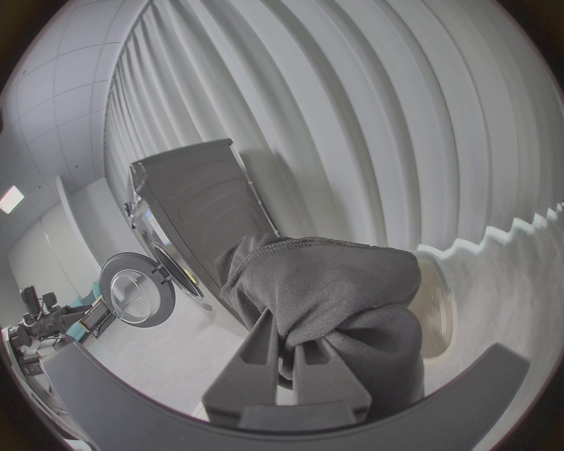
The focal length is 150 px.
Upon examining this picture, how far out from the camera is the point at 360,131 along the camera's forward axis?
1.677ft

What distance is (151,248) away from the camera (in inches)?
24.52

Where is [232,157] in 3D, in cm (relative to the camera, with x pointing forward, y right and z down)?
(57.6, -20.2, -27.7)

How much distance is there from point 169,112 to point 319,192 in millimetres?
1114

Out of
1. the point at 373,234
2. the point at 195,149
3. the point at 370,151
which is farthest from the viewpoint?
the point at 373,234

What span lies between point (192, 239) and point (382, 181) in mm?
737

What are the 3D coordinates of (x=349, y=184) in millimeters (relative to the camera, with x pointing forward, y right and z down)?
(614, 288, -173)

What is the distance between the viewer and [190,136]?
2.688 feet

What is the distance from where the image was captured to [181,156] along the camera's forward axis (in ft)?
1.313

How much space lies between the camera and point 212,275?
0.426m

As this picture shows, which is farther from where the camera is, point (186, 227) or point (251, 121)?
point (251, 121)

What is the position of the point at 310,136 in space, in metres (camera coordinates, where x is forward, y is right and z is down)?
(0.623, 0.125, -0.397)

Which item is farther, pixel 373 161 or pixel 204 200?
pixel 373 161

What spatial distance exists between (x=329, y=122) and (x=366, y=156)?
0.202 meters

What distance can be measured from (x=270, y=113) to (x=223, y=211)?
0.453 metres

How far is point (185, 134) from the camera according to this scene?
0.805m

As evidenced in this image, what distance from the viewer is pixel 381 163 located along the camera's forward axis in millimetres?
526

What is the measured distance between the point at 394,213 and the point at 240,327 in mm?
808

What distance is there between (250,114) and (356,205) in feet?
2.212

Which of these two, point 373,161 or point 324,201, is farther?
point 324,201

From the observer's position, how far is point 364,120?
47.8 cm

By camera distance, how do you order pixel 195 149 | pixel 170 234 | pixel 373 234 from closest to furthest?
pixel 170 234 → pixel 195 149 → pixel 373 234

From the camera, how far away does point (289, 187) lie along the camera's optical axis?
0.746 metres
